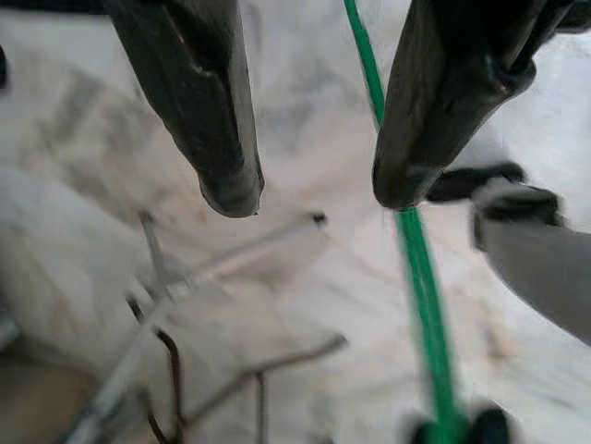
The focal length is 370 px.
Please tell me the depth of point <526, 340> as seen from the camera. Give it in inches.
about 34.1in
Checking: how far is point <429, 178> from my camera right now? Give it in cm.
about 8.4cm
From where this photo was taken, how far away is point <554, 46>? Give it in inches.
about 25.2in
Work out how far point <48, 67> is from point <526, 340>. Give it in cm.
about 131.1cm
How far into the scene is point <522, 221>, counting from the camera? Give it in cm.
about 34.9cm
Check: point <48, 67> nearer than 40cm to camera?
nope
